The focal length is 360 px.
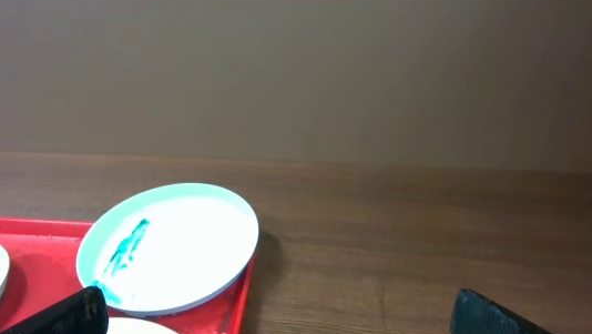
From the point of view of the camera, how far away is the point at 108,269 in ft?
1.139

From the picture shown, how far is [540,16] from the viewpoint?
51.7 centimetres

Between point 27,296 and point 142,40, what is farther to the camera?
point 142,40

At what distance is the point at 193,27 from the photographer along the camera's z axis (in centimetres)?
53.9

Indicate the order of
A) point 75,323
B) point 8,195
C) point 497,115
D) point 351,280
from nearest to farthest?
point 75,323
point 351,280
point 8,195
point 497,115

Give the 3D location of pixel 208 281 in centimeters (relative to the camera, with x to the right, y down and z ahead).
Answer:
(-8.3, 10.9, 33.8)

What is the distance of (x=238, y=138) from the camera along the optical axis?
2.011ft

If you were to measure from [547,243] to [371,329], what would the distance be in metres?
0.264

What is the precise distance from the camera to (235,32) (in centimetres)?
54.1

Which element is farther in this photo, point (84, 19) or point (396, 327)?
point (84, 19)

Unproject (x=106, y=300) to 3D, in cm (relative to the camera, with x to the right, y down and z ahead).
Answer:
(-16.9, 11.9, 31.0)

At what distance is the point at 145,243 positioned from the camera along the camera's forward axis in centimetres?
38.1

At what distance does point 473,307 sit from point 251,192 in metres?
0.449

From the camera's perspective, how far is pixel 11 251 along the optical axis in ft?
1.255

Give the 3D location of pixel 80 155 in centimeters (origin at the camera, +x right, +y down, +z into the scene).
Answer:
(-38.9, -2.0, 62.8)

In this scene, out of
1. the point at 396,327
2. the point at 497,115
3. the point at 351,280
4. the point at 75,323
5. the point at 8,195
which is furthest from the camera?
the point at 497,115

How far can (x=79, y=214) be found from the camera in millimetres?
457

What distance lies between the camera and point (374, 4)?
0.519m

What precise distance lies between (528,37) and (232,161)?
485mm

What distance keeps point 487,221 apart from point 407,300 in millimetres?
200

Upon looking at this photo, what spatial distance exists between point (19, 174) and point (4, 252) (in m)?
0.269

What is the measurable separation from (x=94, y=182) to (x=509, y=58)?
650 mm

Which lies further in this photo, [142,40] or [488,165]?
[488,165]
